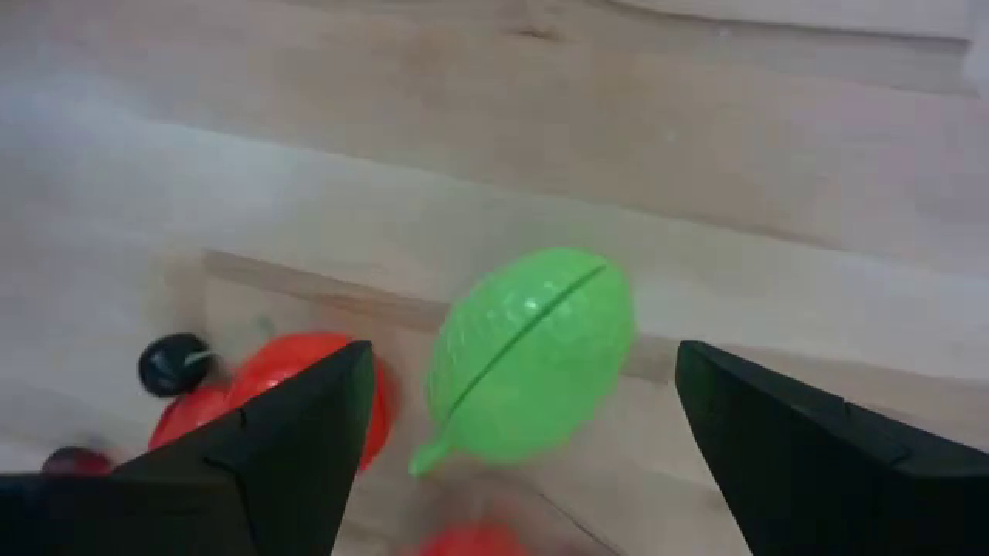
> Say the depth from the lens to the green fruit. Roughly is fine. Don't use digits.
twelve centimetres
